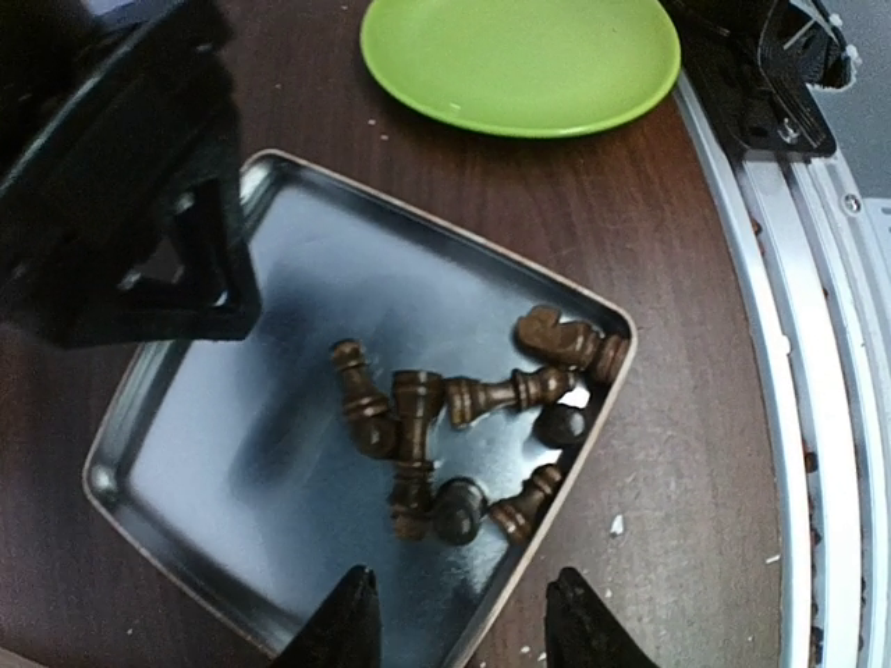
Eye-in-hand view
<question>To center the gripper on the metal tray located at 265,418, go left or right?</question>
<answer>left</answer>
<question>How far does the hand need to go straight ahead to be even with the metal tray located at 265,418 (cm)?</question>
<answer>7.4 cm</answer>
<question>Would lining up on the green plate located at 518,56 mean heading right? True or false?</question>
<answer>true</answer>
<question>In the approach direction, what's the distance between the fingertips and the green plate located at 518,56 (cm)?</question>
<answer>16.6 cm</answer>
